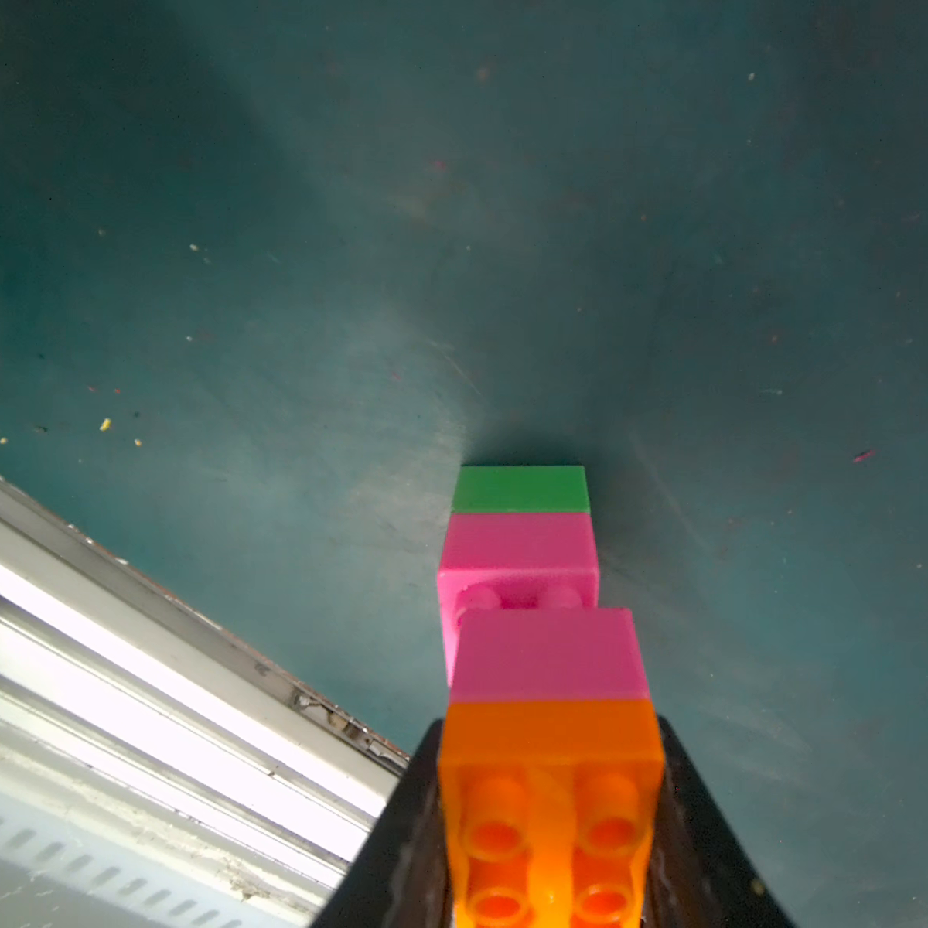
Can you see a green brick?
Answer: Yes
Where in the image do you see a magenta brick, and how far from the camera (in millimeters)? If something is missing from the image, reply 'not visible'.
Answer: (547, 656), 82 mm
